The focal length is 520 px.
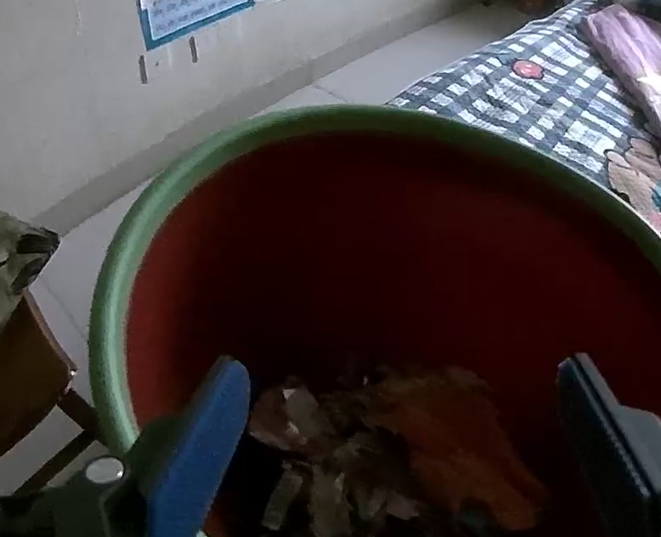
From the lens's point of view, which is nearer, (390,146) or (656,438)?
(656,438)

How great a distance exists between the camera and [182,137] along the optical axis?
1.593 metres

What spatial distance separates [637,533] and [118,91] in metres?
1.504

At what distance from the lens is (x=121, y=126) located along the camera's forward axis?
1394 mm

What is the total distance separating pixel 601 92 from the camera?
102.9 centimetres

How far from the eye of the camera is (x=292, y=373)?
0.332 m

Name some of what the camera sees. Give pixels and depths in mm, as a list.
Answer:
- bin [274, 138]: 240 mm

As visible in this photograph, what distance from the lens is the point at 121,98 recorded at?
4.386 ft

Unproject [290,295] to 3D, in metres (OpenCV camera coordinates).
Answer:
(-0.023, 0.015, 0.300)

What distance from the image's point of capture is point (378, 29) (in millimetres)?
2018

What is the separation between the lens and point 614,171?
0.853 metres

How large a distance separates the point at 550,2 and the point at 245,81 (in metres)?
1.766

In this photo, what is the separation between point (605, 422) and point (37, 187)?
1.486 metres

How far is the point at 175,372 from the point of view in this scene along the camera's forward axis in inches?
9.05

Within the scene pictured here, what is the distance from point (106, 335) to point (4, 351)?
2.165ft

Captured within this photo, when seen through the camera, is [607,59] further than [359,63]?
No

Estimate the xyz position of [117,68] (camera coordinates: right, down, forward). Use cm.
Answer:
(-59.5, -52.3, 126.7)

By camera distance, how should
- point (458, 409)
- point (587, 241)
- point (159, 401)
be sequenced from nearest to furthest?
point (159, 401)
point (587, 241)
point (458, 409)
